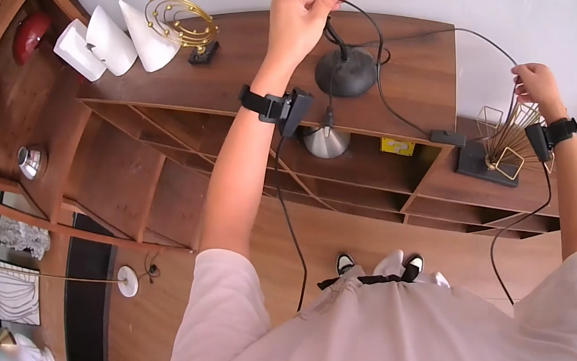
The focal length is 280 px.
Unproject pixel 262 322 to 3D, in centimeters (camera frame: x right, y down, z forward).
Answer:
(-4.0, 18.2, 32.5)

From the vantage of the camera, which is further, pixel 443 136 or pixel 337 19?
pixel 337 19

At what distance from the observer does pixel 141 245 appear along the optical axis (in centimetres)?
189.8

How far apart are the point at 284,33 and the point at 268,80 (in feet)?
0.202

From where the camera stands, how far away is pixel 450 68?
41.7 centimetres

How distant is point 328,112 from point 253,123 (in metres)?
0.147

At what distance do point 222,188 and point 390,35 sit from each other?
16.87 inches

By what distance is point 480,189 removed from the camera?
2.279ft

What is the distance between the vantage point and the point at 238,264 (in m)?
0.323

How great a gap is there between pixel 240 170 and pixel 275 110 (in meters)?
0.088

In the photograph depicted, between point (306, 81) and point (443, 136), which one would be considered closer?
point (443, 136)

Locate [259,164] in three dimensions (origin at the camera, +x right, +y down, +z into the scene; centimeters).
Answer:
(-3.9, -2.1, 36.7)

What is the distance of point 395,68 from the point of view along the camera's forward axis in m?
0.442

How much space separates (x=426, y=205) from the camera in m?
1.162

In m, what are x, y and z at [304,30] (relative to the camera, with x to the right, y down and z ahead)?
(0.014, -0.179, 0.299)

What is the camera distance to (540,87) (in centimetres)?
30.5

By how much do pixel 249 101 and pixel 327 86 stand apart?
0.176 meters

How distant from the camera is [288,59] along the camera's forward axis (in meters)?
0.317

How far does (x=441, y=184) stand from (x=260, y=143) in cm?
59.4

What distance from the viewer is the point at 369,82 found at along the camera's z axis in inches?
17.52

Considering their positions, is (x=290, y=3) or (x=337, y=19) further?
(x=337, y=19)
